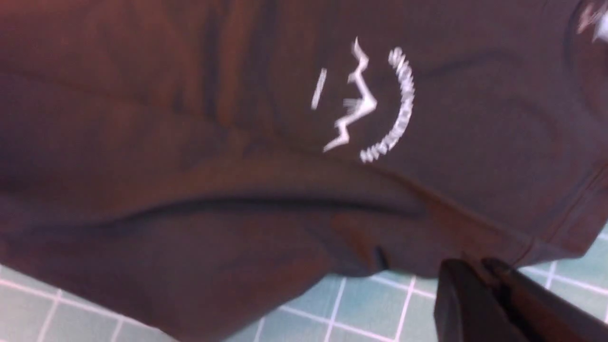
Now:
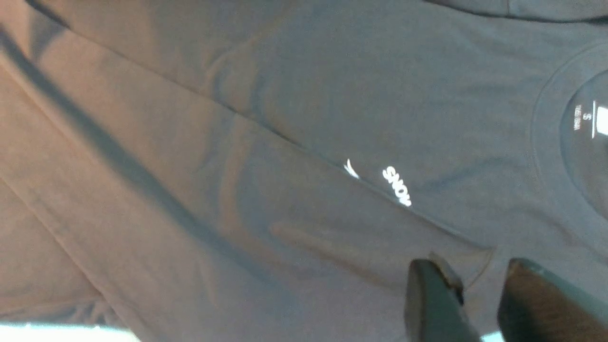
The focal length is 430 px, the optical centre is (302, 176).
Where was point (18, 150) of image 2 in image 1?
out of view
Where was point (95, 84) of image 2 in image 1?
out of view
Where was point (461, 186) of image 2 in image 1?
[464, 74]
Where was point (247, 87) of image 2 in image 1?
out of view
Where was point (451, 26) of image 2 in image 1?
out of view
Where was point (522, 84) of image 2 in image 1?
out of view
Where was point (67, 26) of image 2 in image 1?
out of view
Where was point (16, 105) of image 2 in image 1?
out of view
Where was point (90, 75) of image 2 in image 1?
out of view
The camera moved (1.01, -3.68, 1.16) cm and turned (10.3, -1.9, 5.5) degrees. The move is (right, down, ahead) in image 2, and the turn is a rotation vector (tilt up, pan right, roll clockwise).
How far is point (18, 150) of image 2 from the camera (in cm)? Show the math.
Same point in image 1: out of view, so can't triangulate
Depth: about 32.9 cm
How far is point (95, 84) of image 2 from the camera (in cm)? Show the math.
Same point in image 1: out of view, so can't triangulate
Depth: about 33.9 cm
